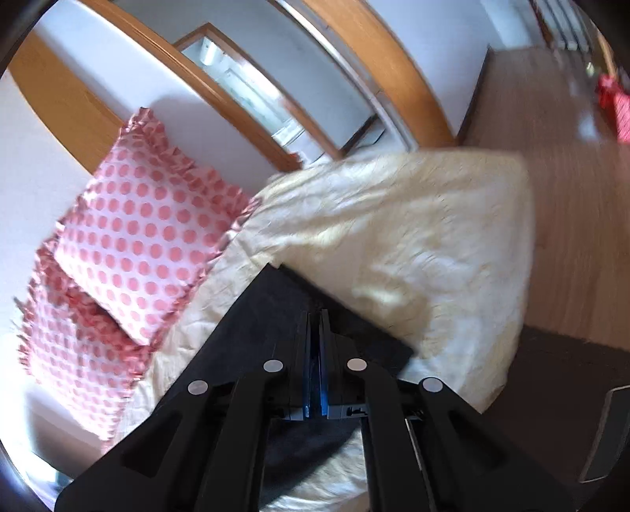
Question: Please report the distance between the lens and the spot at (482,233).
Answer: 0.123 m

Question: How far does the camera sit from the pants at (275,307)?
Answer: 0.213 m

Question: Assess if the cream bedspread at (414,236) is at a larger distance from the camera than the spot at (462,351). Answer yes or no.
Answer: yes

